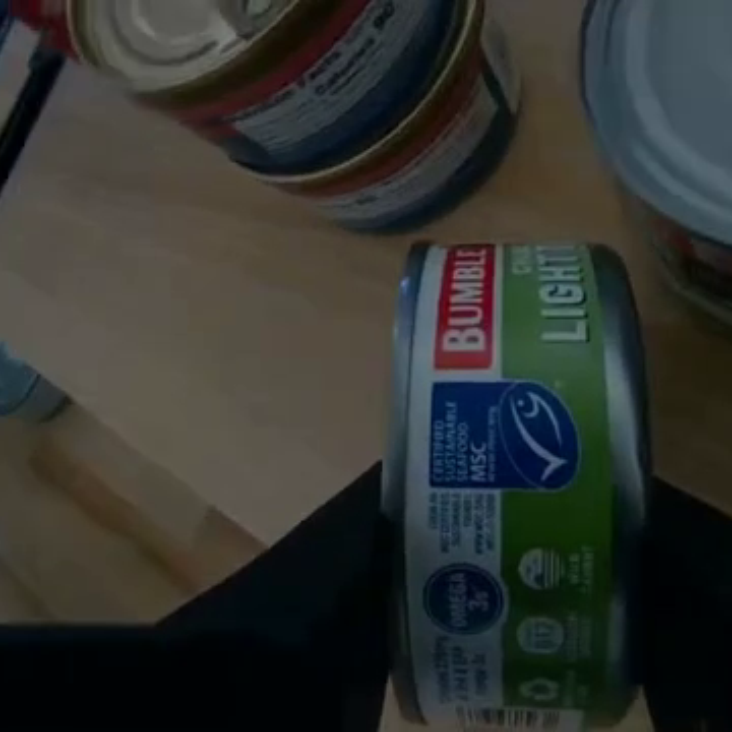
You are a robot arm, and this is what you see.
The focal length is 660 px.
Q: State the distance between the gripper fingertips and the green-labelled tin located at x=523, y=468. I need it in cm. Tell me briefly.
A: Around 3.4 cm to the green-labelled tin located at x=523, y=468.
